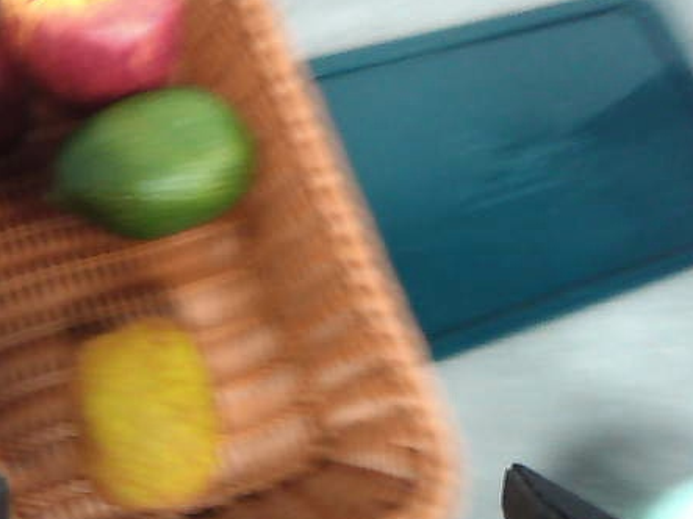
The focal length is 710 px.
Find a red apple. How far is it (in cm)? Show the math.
Location: (94, 14)
Opposite edges: (3, 22), (182, 22)
Span in the image = 182 - 3 = 179 px
Real span ≈ 6.8 cm
Distance = focal length · real span / span in the image = 710 · 6.8 / 179 = 27.0 cm
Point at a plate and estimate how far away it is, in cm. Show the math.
Location: (527, 161)
Opposite edges: (490, 19), (595, 300)
Span in the image = √((595 - 490)² + (300 - 19)²) = 300 px
Real span ≈ 16.2 cm
Distance = focal length · real span / span in the image = 710 · 16.2 / 300 = 38.3 cm
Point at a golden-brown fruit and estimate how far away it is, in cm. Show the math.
Location: (149, 411)
Opposite edges: (134, 323), (165, 508)
Span in the image = √((165 - 134)² + (508 - 323)²) = 188 px
Real span ≈ 6.7 cm
Distance = focal length · real span / span in the image = 710 · 6.7 / 188 = 25.3 cm
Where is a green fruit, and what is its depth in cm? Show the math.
Location: (155, 161)
Opposite edges: (59, 201), (246, 129)
Span in the image = √((246 - 59)² + (201 - 129)²) = 200 px
Real span ≈ 8.0 cm
Distance = focal length · real span / span in the image = 710 · 8.0 / 200 = 28.4 cm
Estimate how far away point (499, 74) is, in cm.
38.0
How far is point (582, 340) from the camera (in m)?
0.351
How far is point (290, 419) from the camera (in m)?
0.308
